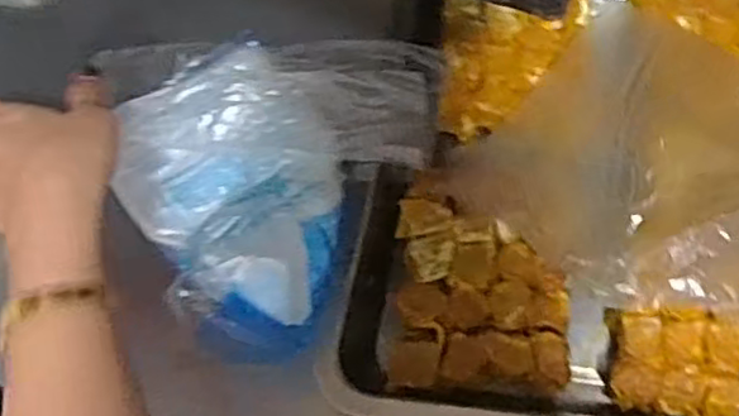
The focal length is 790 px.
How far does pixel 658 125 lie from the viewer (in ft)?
1.482

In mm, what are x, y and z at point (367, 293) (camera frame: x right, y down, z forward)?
(2, 54, 522)

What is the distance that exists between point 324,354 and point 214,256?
99 millimetres

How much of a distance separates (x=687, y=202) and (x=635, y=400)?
13.6 cm

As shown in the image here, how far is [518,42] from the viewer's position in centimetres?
57.2

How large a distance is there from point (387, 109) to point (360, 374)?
0.563 feet

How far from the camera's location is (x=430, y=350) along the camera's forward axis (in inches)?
19.66

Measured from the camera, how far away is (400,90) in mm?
530

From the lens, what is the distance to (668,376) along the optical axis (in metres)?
0.477

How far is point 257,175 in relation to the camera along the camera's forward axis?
0.565 metres

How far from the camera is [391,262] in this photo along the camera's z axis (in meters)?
0.559

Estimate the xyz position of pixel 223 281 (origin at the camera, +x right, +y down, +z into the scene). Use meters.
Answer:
(-0.087, 0.044, 0.528)

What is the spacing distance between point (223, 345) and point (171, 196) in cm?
12.5

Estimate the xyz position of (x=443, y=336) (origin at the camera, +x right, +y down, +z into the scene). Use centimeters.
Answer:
(4.9, 8.0, 50.0)

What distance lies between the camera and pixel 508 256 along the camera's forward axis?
515 millimetres

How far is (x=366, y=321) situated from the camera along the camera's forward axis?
0.520 metres

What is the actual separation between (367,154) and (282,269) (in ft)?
0.297

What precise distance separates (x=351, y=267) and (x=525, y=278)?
4.40 inches
